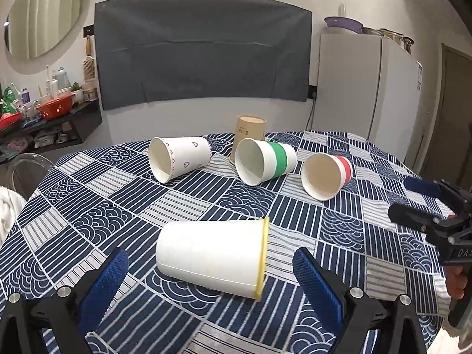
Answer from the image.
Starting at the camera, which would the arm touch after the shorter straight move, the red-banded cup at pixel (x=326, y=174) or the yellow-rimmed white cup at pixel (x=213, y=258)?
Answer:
the yellow-rimmed white cup
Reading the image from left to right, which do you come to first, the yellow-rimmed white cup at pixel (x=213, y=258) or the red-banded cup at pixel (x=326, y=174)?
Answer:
the yellow-rimmed white cup
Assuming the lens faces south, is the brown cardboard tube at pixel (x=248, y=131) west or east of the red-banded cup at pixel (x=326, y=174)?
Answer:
east
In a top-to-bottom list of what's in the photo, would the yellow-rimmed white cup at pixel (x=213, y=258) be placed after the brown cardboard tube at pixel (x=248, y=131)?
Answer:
yes
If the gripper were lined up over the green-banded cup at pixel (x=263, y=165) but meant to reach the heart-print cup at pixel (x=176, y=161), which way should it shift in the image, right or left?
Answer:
left
